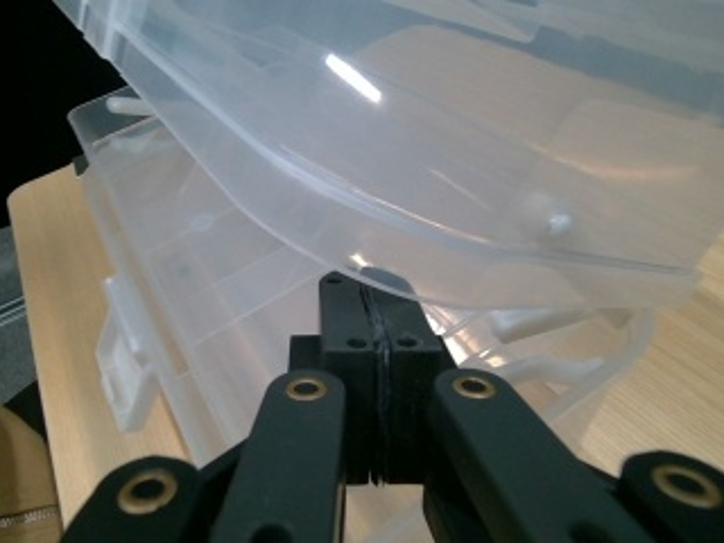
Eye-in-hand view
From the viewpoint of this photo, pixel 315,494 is 5.1 cm away.
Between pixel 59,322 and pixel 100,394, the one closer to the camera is pixel 100,394.
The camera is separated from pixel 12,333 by 117.6 cm.
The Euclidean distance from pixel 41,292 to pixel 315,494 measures 44.6 cm.
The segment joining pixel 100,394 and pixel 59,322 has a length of 9.5 cm.
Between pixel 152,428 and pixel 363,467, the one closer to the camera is pixel 363,467.
